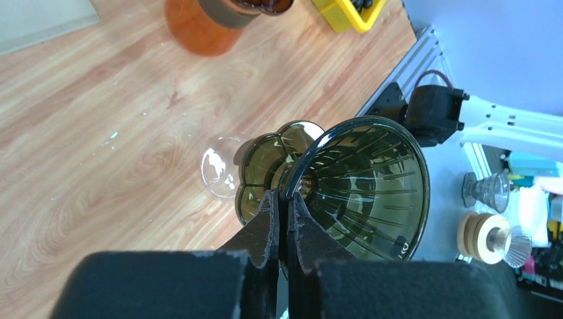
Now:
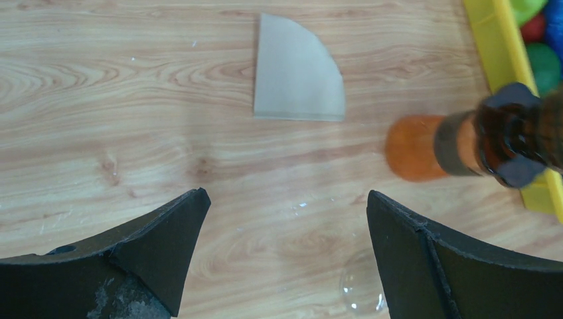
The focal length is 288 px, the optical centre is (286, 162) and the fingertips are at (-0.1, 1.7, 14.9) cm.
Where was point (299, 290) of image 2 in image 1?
[166, 212]
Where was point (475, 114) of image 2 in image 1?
out of view
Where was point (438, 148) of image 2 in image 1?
[204, 5]
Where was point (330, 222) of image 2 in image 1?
[157, 137]
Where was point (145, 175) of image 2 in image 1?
out of view
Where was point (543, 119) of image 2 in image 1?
out of view
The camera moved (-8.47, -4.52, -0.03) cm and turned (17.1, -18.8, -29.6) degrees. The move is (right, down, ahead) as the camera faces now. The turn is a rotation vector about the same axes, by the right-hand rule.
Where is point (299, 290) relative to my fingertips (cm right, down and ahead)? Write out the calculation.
Match in image 1: (166, 212)
Lens distortion: small
Without the rotation = (166, 212) rotated by (-17.1, 18.8, 29.6) degrees = (229, 252)
Parallax in x = 229 − 299 = -70 px
Pixels from centre = 229 − 286 = -57 px
Depth = (focal length × move right − pixels from centre × move ahead) ÷ parallax = (288 × (-8.47) − (-57) × (-0.03)) ÷ (-70) = (-2439.36 − 1.71) ÷ (-70) = -2441.07 ÷ (-70) = 34.9 cm
Right of the camera = (x − centre x) × depth ÷ focal length = (299 − 286) × 34.9 ÷ 288 = 1.6 cm
Down from the camera = (y − centre y) × depth ÷ focal length = (290 − 162) × 34.9 ÷ 288 = 15.5 cm
Offset = (right, down, depth) − fingertips = (1.6, 15.5, 34.9) − (-0.1, 1.7, 14.9) = (1.7, 13.8, 20.0) cm
Would the fingertips close on that exact spot? no
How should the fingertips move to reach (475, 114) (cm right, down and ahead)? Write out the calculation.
Match in image 1: out of view, so can't triangulate
Depth by eye ≈ 25.8 cm
Right of the camera ≈ 17.1 cm
Down from the camera ≈ -4.3 cm
Offset = (right, down, depth) − fingertips = (17.1, -4.3, 25.8) − (-0.1, 1.7, 14.9) = (17.2, -6.0, 10.9) cm
Would the fingertips close on that exact spot? no
